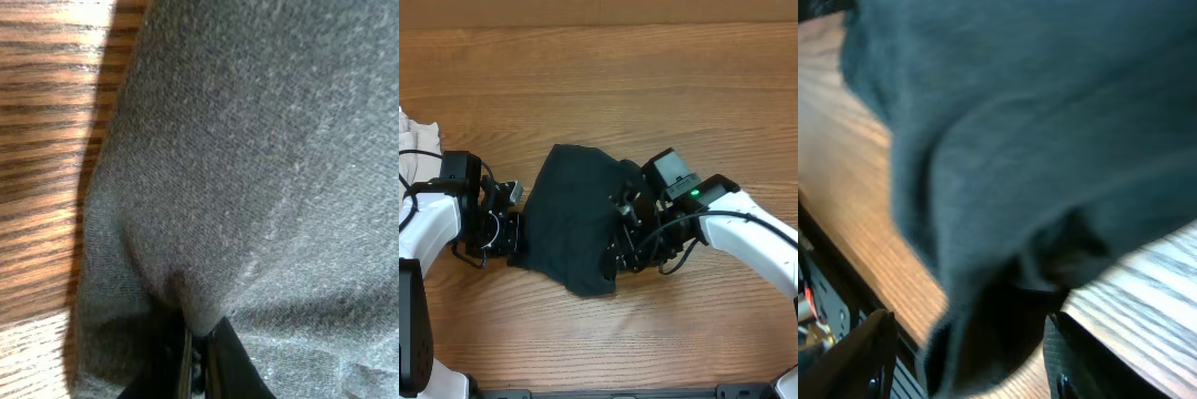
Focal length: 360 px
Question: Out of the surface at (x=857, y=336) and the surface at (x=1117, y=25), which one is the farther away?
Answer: The surface at (x=1117, y=25).

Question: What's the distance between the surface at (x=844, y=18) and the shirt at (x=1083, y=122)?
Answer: Around 0.184 meters.

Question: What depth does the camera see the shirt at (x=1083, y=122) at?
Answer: Around 0.122 meters.

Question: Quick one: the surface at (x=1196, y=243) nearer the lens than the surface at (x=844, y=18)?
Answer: Yes.

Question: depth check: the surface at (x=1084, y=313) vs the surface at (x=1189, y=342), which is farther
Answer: The surface at (x=1084, y=313).

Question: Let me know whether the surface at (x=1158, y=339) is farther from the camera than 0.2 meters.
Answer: No.

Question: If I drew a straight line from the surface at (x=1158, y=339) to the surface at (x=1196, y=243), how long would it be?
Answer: Around 0.046 meters.

